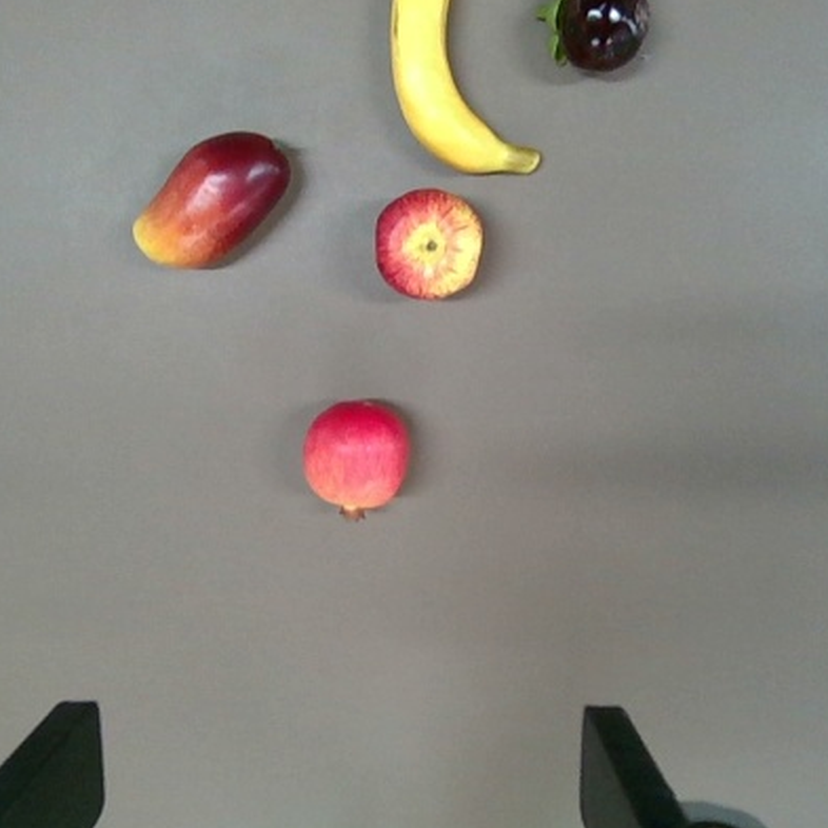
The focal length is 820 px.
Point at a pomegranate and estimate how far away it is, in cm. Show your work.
Position in the image: (355, 456)
Opposite edges: (317, 494), (398, 414)
Size in the image = sqrt((398 - 317)^2 + (494 - 414)^2) = 114 px
Real size: about 8.1 cm
Depth = focal length * real size / size in the image = 820 * 8.1 / 114 = 58.3 cm
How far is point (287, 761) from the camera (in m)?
0.706
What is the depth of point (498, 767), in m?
0.686
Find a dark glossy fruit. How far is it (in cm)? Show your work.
Position in the image: (599, 17)
Opposite edges: (551, 35), (647, 3)
Size in the image = sqrt((647 - 551)^2 + (35 - 3)^2) = 101 px
Real size: about 6.0 cm
Depth = focal length * real size / size in the image = 820 * 6.0 / 101 = 48.7 cm
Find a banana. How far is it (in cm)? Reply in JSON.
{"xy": [454, 133], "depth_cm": 54.1}
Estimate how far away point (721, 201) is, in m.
0.565
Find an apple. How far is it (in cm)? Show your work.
Position in the image: (430, 230)
Opposite edges: (428, 188), (428, 298)
Size in the image = 298 - 188 = 110 px
Real size: about 7.0 cm
Depth = focal length * real size / size in the image = 820 * 7.0 / 110 = 52.2 cm
